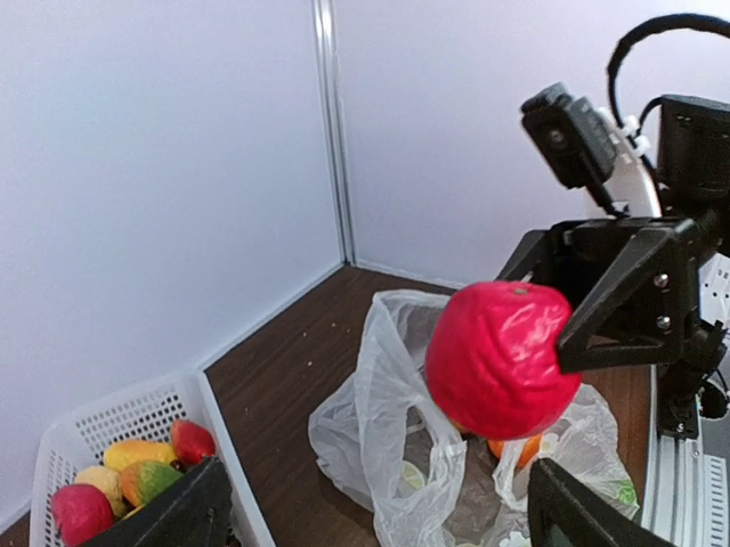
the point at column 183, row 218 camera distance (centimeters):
58.0
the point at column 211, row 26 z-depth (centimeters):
51.9
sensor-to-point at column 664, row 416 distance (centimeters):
42.2
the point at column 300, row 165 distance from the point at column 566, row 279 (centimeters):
68.3
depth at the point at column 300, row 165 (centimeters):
79.1
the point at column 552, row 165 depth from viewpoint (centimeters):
18.4
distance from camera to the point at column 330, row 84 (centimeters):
78.0
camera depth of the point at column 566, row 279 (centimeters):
22.2
